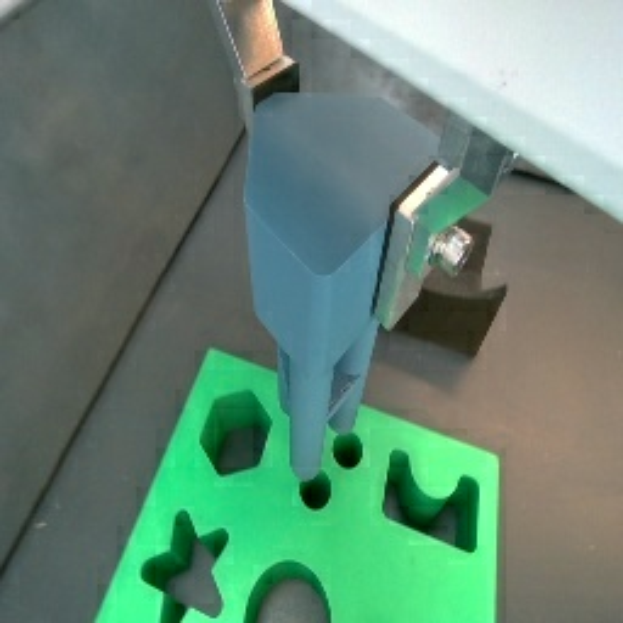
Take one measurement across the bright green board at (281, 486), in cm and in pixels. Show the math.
Actual span ~ 24.0 cm
Edge pixels: (152, 486), (497, 486)
Apparent span = 497 - 152 = 345 px
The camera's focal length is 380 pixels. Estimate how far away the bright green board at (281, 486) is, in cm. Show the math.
Distance = focal length * actual span / apparent span = 380 * 24.0 / 345 = 26.4 cm
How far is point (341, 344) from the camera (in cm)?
16.2
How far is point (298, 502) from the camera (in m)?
0.259
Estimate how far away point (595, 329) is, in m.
0.377
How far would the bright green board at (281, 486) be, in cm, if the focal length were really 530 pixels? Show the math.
Distance = focal length * actual span / apparent span = 530 * 24.0 / 345 = 36.9 cm
